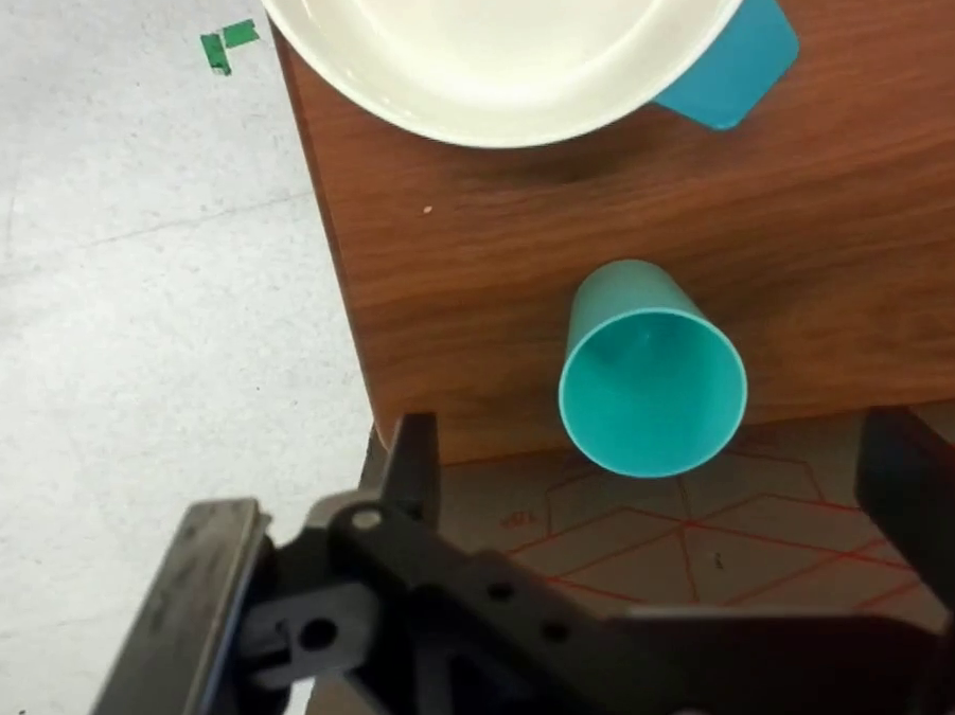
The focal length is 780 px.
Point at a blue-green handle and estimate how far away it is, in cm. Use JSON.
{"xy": [736, 63], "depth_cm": 18.5}
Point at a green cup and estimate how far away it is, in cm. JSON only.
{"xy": [653, 392], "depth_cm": 24.9}
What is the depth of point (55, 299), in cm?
110.2
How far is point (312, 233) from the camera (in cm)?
104.7
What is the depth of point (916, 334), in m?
0.27
